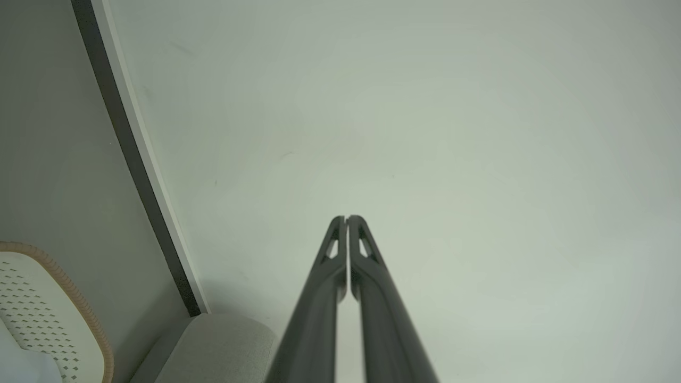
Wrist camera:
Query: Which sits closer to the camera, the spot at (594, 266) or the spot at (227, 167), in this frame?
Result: spot at (227, 167)
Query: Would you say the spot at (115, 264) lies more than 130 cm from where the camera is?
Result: no
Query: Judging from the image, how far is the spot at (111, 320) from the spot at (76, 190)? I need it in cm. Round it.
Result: 29
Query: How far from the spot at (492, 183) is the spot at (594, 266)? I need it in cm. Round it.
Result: 45
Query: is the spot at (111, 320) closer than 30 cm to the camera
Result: no
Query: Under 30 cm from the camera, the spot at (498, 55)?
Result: no
